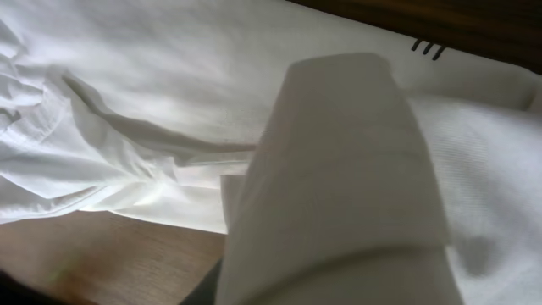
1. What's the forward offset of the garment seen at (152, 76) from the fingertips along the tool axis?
Approx. 4.1 inches
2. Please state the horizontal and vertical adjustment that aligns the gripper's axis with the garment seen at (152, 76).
Left: 2.9 inches, up: 1.7 inches
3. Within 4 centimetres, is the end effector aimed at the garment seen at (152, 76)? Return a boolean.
False
